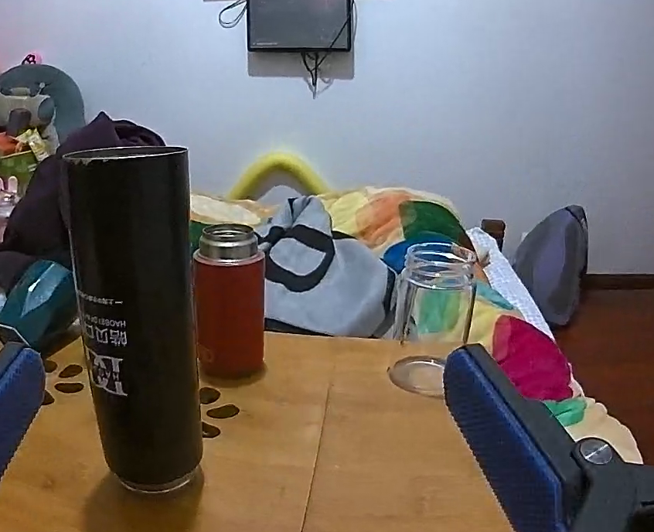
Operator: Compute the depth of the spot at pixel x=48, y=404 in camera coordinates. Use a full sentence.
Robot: The distance from the camera to the spot at pixel x=48, y=404 is 0.332 m.
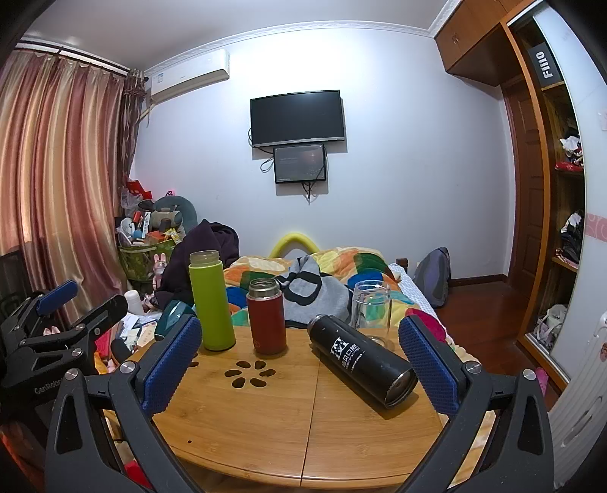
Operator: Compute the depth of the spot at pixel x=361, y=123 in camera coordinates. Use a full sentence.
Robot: The distance from the camera to the spot at pixel x=361, y=123 is 1.601 m.
